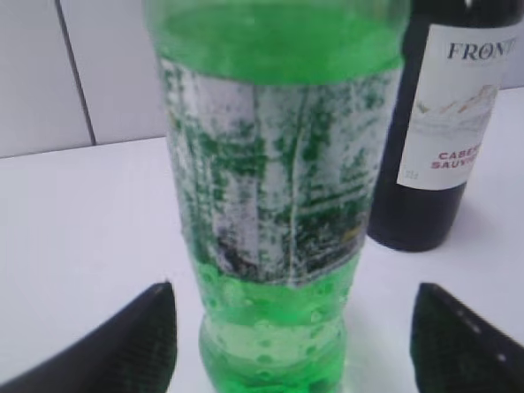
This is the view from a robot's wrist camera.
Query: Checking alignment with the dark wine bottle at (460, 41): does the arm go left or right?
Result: Right.
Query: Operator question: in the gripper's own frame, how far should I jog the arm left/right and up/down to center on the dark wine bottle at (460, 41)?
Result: 7.3 centimetres to the right / 7.0 centimetres up.
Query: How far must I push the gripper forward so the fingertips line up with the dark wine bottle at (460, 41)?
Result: Around 10.0 centimetres.
